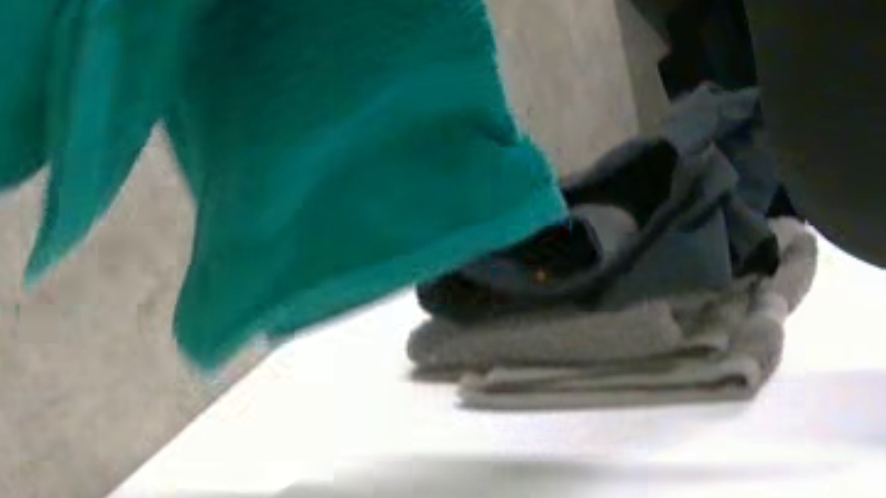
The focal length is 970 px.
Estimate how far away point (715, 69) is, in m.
1.845
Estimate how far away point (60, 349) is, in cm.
73.0
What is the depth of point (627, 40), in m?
1.739
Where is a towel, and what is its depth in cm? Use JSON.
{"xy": [695, 347], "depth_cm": 55.9}
